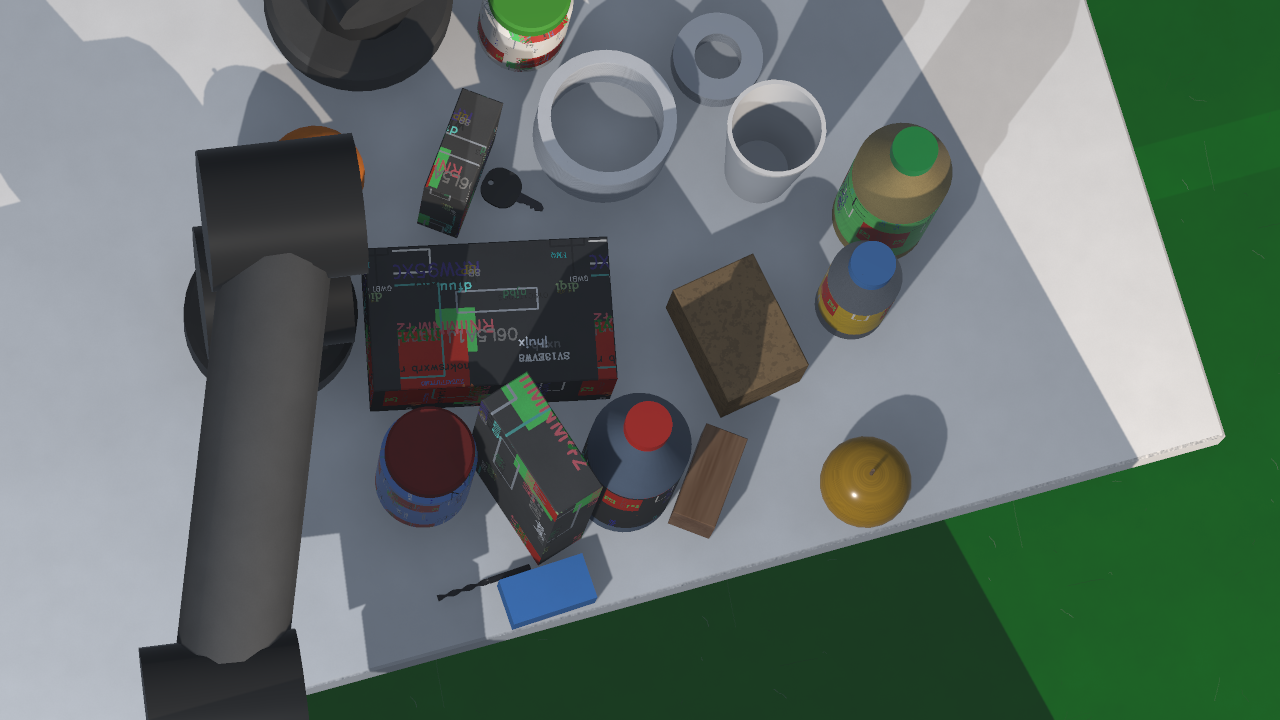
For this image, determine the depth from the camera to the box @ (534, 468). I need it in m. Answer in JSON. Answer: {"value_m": 3.31}
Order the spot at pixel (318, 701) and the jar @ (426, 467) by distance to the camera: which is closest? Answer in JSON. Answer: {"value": "jar @ (426, 467)"}
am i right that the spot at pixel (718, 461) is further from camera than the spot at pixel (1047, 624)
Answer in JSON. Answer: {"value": false}
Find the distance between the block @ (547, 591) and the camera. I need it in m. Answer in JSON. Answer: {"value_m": 3.45}
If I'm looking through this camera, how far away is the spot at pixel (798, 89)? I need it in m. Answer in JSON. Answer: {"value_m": 3.45}
